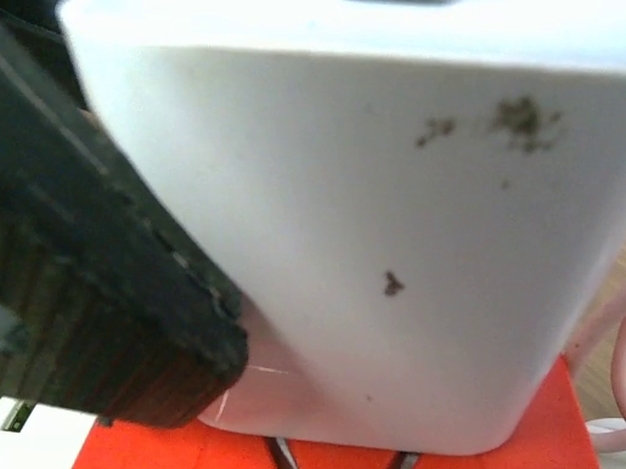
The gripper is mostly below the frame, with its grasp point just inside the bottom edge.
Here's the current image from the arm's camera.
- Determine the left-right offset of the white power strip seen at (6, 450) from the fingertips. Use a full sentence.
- Centering the tool tip on the white power strip seen at (6, 450) calls for a sideways translation of 9.8 cm left.
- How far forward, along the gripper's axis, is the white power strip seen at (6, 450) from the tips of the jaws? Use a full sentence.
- Ignoring sideways offset, the white power strip seen at (6, 450) is ahead of the fingertips along the tool axis by 3.5 cm.
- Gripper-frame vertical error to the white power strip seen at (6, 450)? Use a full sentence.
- The up/down offset of the white power strip seen at (6, 450) from the tool axis, in gripper coordinates, is 3.3 cm down.
